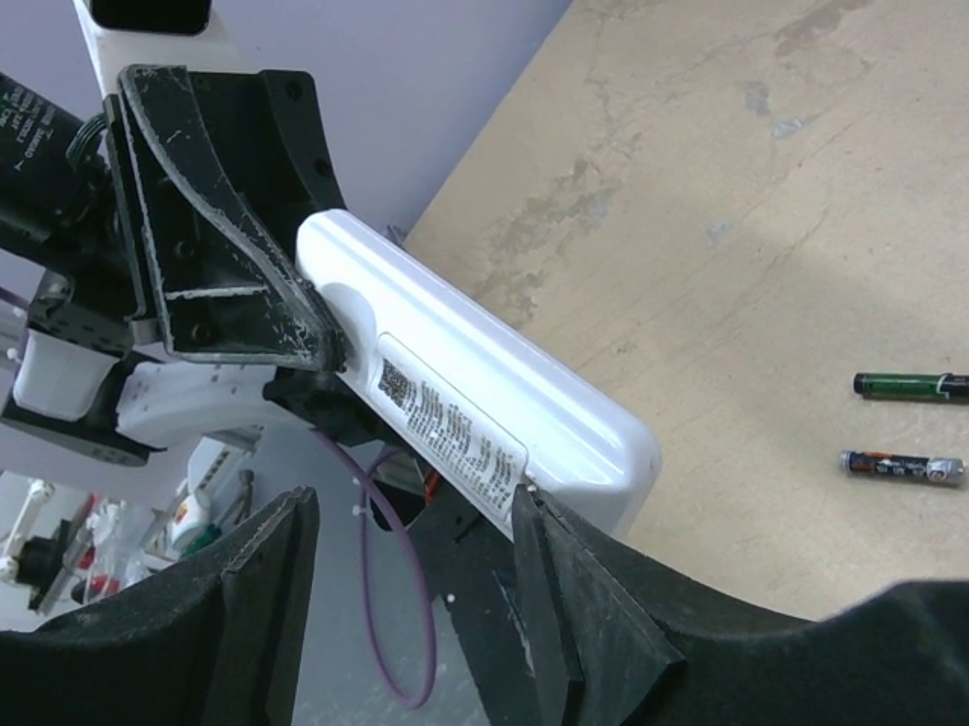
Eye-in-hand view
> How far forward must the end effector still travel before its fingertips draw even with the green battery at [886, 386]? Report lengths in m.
0.106 metres
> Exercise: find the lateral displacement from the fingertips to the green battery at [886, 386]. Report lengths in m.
right: 0.203 metres
